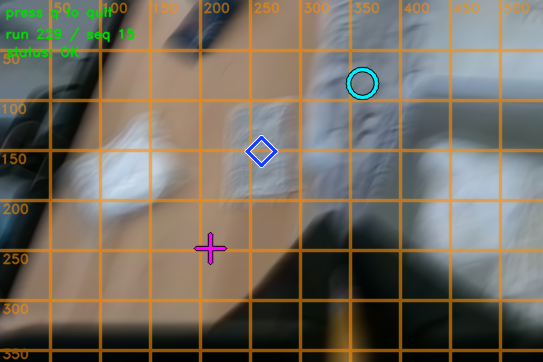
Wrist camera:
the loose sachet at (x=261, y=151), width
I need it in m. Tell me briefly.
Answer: Measured across, the loose sachet at (x=261, y=151) comes to 0.055 metres.
